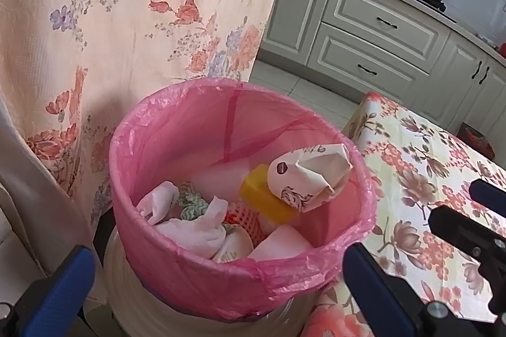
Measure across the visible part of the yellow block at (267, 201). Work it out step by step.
True span ≈ 6.7 cm
Endpoints: (248, 173), (282, 224)
Span in the image = √((282 - 248)² + (224 - 173)²) = 61 px
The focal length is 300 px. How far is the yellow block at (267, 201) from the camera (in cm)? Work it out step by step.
Distance from the camera = focal length · true span / span in the image = 300 · 6.7 / 61 = 33.0 cm
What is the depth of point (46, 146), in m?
0.227
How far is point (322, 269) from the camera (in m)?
0.188
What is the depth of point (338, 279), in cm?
27.3
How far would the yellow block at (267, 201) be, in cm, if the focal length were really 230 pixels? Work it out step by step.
Distance from the camera = focal length · true span / span in the image = 230 · 6.7 / 61 = 25.3 cm
